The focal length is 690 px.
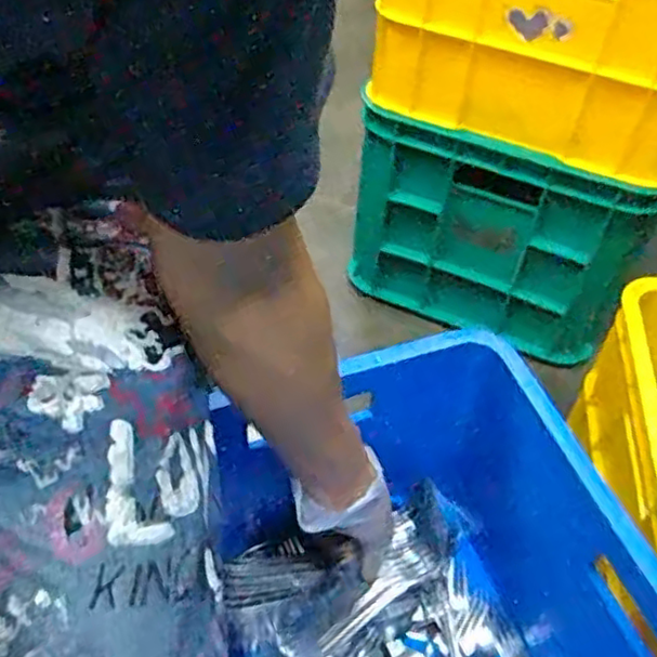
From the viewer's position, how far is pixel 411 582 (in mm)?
686

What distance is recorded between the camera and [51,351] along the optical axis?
0.362m

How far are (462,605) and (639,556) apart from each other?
0.241 metres

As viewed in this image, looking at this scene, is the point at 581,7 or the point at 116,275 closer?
the point at 116,275

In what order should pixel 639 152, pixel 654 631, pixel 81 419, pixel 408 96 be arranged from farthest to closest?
pixel 408 96, pixel 639 152, pixel 654 631, pixel 81 419

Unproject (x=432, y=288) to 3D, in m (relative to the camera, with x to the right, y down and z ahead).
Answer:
(0.139, -0.056, 0.924)

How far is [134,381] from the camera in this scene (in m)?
0.378

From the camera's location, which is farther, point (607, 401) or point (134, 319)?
point (607, 401)

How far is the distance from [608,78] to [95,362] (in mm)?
538

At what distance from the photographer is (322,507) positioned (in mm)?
565

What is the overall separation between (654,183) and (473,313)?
0.990 feet

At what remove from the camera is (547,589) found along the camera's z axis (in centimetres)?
62.6

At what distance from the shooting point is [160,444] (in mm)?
373

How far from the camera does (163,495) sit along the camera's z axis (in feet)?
1.196

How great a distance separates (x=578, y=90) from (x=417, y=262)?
30.9 centimetres

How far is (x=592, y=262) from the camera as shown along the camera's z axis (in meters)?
0.783

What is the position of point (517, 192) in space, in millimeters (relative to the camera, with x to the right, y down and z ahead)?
(214, -156, 770)

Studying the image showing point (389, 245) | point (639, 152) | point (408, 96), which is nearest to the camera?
point (639, 152)

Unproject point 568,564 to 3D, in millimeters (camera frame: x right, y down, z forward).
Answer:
(195, 189, 584)

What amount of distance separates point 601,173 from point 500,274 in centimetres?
19.4

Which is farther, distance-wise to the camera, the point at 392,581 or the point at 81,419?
the point at 392,581

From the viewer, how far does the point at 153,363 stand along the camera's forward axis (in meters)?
0.392

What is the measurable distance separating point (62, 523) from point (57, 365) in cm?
7.7
